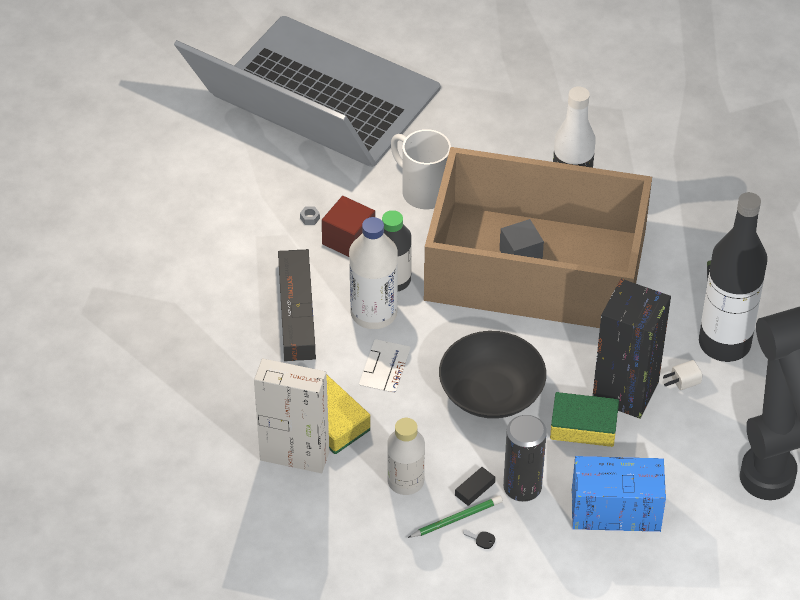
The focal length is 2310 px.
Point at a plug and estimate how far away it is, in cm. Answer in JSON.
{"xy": [685, 375], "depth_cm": 324.9}
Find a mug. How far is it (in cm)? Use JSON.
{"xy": [422, 165], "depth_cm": 341.3}
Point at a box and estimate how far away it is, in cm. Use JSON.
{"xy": [292, 415], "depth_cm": 308.6}
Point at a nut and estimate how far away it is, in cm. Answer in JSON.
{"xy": [309, 212], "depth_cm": 347.5}
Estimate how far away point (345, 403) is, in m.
3.205
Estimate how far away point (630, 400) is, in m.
3.213
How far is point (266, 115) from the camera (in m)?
3.583
